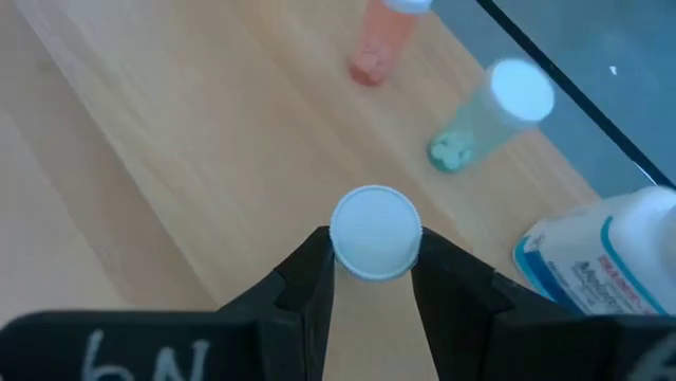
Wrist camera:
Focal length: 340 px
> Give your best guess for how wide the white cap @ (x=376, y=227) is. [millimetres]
26 millimetres
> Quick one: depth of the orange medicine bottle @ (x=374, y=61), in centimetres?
It's roughly 17.5 centimetres from the lens.
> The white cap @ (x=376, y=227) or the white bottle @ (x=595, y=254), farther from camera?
Looks like the white bottle.
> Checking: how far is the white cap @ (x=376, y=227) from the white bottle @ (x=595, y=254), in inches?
That's roughly 3.6 inches.
